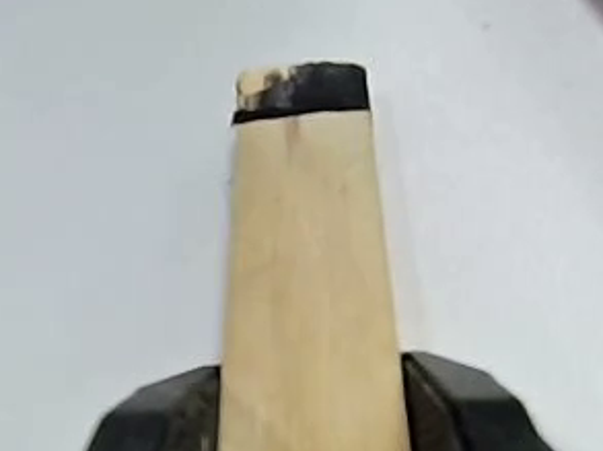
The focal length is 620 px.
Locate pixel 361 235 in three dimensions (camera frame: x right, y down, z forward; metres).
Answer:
(0.010, 0.002, 0.110)

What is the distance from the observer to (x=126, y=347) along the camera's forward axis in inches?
4.96

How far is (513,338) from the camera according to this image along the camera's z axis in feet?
0.370

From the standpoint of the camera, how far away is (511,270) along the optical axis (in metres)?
0.122

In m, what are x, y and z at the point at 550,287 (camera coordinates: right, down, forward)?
(0.046, 0.012, 0.118)

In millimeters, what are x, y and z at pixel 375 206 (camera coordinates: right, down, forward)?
(13, -3, 114)

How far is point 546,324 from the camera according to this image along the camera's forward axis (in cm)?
11.3

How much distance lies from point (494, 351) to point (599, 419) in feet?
0.065

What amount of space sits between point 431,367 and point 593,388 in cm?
3.3

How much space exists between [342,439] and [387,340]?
0.018 m

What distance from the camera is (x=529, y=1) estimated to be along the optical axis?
0.590 feet

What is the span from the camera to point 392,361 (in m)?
0.093

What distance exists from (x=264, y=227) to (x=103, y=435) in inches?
2.06

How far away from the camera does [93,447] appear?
0.068 m

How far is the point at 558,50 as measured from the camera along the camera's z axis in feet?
0.535

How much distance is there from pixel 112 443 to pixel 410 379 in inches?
1.76

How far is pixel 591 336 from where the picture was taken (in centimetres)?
11.0
